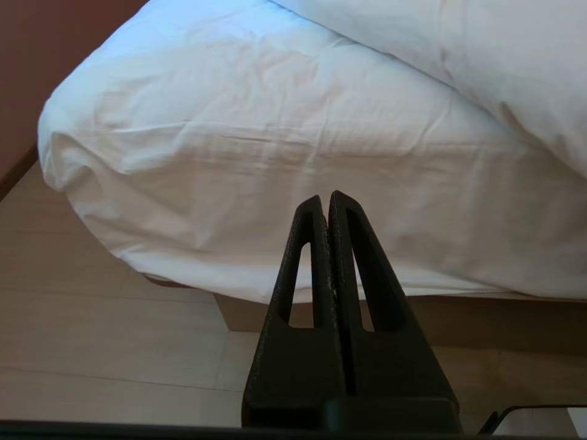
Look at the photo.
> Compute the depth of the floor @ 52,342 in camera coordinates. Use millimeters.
About 897 millimeters.
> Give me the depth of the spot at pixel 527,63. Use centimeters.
About 33.8 centimeters.
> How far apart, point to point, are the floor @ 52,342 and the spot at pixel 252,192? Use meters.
About 0.711 meters.
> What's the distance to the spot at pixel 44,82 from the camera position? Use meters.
About 1.438 meters.
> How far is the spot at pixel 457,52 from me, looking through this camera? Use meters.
About 0.381 meters.
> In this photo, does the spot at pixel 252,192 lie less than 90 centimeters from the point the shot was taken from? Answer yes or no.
Yes.
